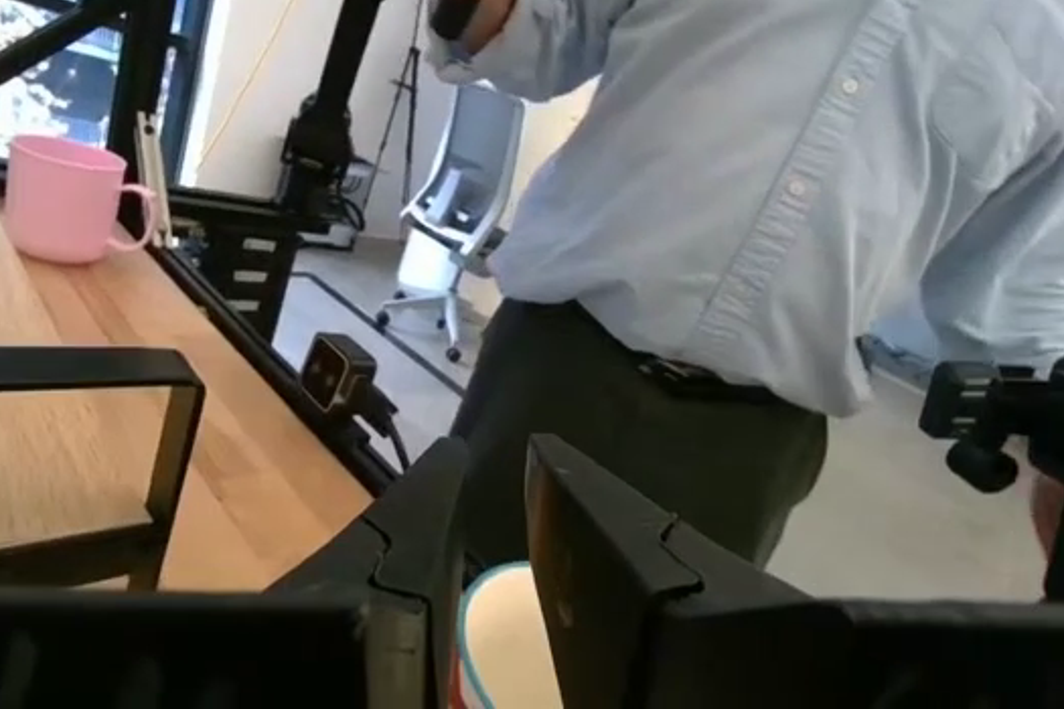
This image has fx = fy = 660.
> Tell me which of the pink mug and the light blue shirt is more distant from the lens.
pink mug
> For a 0.07 m opening, is the pink mug narrow enough? (yes/no)
No.
